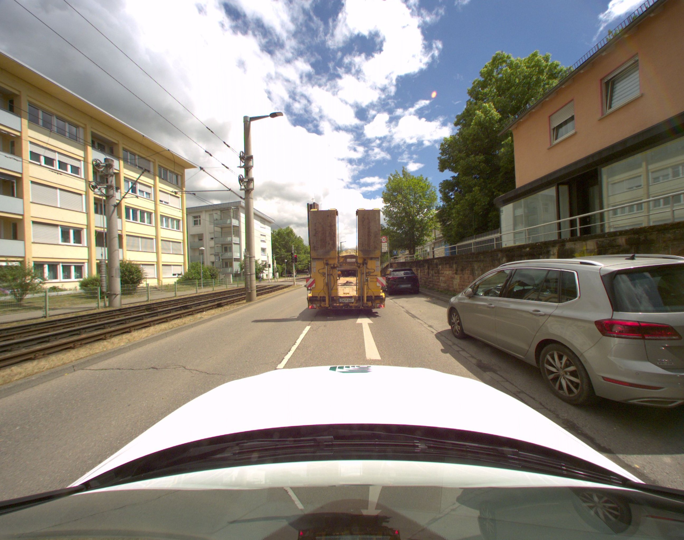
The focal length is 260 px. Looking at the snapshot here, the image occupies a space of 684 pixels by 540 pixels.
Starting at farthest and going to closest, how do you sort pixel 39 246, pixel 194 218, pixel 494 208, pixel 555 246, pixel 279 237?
pixel 279 237, pixel 194 218, pixel 39 246, pixel 494 208, pixel 555 246

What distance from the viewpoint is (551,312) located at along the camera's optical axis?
2938 mm

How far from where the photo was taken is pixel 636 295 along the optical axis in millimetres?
2397

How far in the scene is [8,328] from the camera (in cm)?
840

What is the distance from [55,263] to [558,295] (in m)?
27.5

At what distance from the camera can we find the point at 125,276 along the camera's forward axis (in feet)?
59.2

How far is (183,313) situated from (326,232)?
691 centimetres

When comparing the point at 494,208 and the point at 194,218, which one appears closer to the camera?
the point at 494,208

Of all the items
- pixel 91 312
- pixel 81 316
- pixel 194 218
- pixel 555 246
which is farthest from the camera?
pixel 194 218

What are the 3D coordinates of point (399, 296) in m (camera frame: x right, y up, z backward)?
(2.89, -1.50, -14.07)

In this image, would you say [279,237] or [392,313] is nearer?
[392,313]

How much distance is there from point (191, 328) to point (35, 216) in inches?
783

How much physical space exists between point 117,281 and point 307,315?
469 inches

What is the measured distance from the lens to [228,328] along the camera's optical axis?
686cm

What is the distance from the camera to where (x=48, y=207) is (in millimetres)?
17717

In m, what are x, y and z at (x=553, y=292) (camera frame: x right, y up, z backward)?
(2.47, -0.28, -3.05)

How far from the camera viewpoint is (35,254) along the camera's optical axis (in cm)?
1695

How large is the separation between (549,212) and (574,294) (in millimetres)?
9565

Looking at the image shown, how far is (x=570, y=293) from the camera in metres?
2.82

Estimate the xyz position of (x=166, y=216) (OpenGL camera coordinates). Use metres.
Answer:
(-19.68, 5.60, -27.94)

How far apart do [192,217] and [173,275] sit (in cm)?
2383

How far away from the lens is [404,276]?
571 inches

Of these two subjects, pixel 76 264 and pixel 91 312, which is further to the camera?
pixel 76 264
